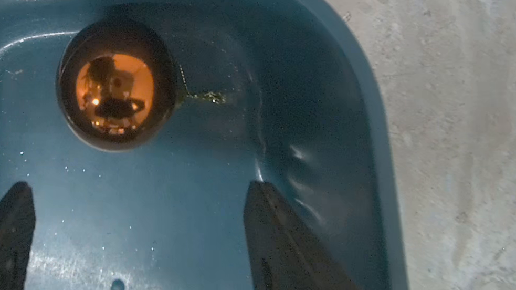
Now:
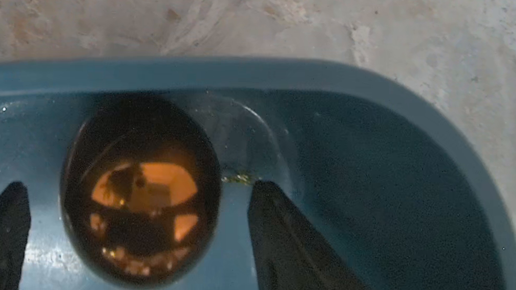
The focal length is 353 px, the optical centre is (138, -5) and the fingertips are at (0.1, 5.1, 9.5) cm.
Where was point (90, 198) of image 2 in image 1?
[74, 78]
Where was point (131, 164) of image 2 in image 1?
[106, 55]
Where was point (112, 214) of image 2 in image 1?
[92, 92]
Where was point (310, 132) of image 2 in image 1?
[258, 47]
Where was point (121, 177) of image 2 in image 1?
[99, 66]
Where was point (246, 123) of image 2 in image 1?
[212, 51]
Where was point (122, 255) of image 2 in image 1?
[103, 122]
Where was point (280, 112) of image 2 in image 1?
[237, 38]
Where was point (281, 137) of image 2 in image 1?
[240, 61]
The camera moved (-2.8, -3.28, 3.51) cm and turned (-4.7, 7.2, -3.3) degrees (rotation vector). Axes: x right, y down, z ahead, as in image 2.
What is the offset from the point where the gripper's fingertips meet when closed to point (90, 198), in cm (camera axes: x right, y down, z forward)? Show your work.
In image 1: (74, 78)
Lens distortion: small
Corrected for the turn = (74, 78) rotated by (4.7, -7.2, 3.3) degrees = (24, 45)
Disparity in y = 45 - 198 = -153 px
Pixels from centre = 45 - (-5) = 50 px
Depth = (focal length * move down - pixels from centre * move ahead) / disparity = (353 * (-3.28) - 50 * 3.51) / (-153) = (-1157.84 - 175.5) / (-153) = -1333.34 / (-153) = 8.7 cm
Right of the camera: about -1.2 cm
Down from the camera: about 4.7 cm
From the fingertips = (right, down, depth) - fingertips = (-1.2, 4.7, 8.7) - (0.1, 5.1, 9.5) = (-1.3, -0.4, -0.8) cm
Is that point where the fingertips would close? yes
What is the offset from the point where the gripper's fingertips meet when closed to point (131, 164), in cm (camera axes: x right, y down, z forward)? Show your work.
In image 1: (106, 55)
Lens distortion: small
Corrected for the turn = (106, 55) rotated by (4.7, -7.2, 3.3) degrees = (58, 23)
Disparity in y = 23 - 164 = -141 px
Pixels from centre = 23 - (-5) = 28 px
Depth = (focal length * move down - pixels from centre * move ahead) / disparity = (353 * (-3.28) - 28 * 3.51) / (-141) = (-1157.84 - 98.28) / (-141) = -1256.12 / (-141) = 8.9 cm
Right of the camera: about -0.2 cm
Down from the camera: about 4.0 cm
From the fingertips = (right, down, depth) - fingertips = (-0.2, 4.0, 8.9) - (0.1, 5.1, 9.5) = (-0.3, -1.1, -0.6) cm
Is that point where the fingertips would close? maybe
